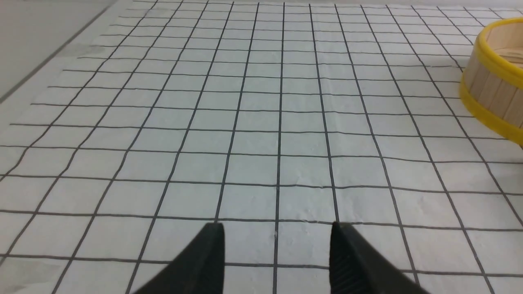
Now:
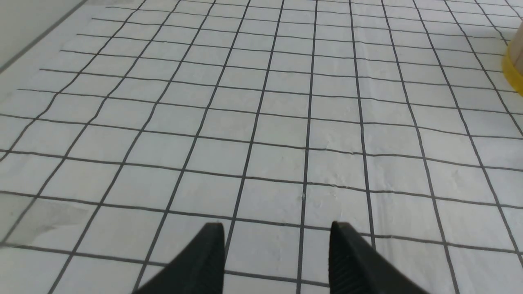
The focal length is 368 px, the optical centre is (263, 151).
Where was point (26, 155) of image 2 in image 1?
out of view
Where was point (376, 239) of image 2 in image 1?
hidden
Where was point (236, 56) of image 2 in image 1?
[206, 99]
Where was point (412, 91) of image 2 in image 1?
[375, 122]
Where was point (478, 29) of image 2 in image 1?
[435, 59]
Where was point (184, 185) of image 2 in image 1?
[156, 233]
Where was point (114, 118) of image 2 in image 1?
[85, 169]
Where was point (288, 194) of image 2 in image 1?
[260, 234]
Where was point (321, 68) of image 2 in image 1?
[289, 105]
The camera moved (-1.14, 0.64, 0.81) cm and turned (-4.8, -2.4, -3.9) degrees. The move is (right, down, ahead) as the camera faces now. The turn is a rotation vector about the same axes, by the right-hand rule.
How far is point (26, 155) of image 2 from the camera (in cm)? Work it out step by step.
In image 1: out of view, so can't triangulate
Estimated depth ≈ 27.2 cm
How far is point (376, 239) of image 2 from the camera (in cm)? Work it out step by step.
In image 1: hidden, so can't triangulate
Estimated depth ≈ 23.5 cm
